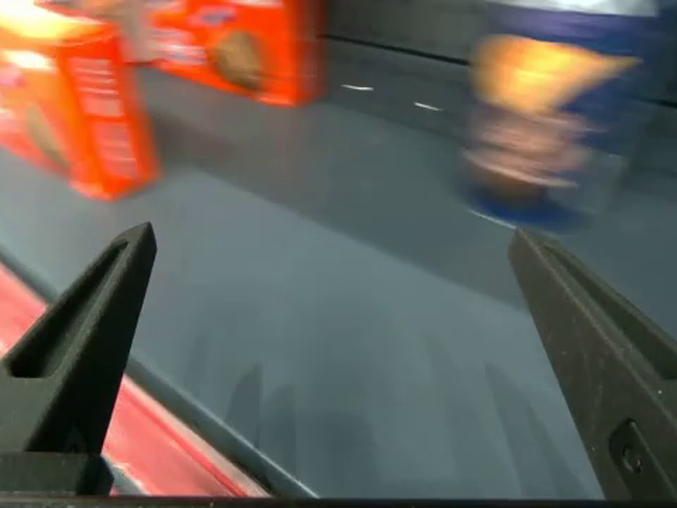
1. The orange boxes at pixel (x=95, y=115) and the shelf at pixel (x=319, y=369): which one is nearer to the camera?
It looks like the shelf is nearer.
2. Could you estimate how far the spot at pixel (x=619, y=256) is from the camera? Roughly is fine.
Estimated at 31 centimeters.
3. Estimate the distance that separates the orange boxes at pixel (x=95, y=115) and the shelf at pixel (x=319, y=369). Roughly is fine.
Around 21 centimeters, point to point.
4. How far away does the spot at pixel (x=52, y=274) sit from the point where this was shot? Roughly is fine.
It's roughly 26 centimeters from the lens.
